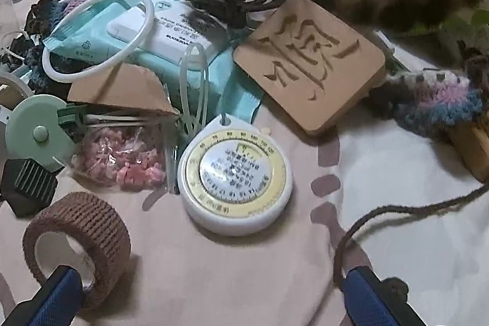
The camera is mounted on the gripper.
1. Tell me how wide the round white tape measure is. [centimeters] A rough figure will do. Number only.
5
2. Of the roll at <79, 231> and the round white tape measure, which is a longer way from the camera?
round white tape measure
